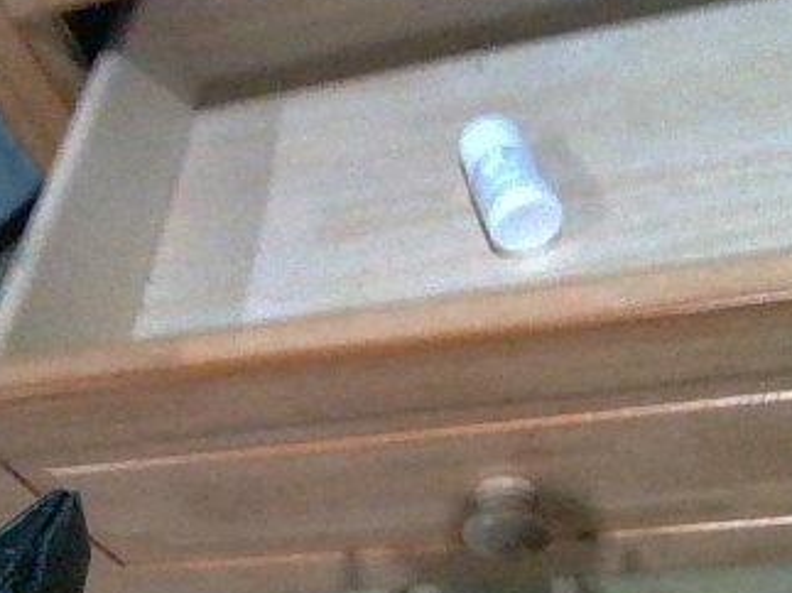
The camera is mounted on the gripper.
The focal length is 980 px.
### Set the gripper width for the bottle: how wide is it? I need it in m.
0.030 meters

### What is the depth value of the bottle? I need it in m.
0.380 meters

